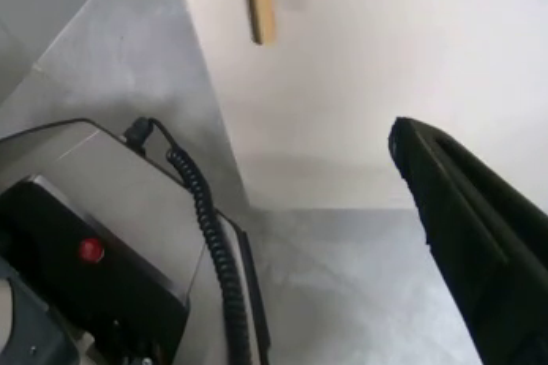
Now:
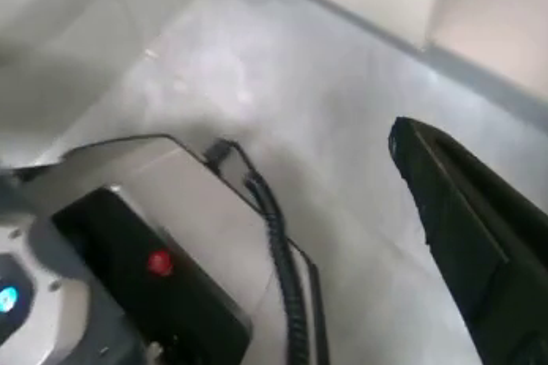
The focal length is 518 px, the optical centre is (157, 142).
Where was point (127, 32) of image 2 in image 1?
[30, 18]
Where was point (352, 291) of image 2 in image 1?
[279, 250]
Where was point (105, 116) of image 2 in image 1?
[17, 107]
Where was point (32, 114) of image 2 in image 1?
out of view
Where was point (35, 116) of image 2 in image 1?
out of view
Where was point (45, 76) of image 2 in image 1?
out of view
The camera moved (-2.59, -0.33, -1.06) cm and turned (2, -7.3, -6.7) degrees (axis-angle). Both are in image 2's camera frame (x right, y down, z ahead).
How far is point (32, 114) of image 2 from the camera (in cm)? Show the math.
Match in image 1: out of view, so can't triangulate
Depth by eye: about 93.7 cm
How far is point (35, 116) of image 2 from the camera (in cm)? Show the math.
Match in image 1: out of view, so can't triangulate
Depth by eye: about 94.2 cm
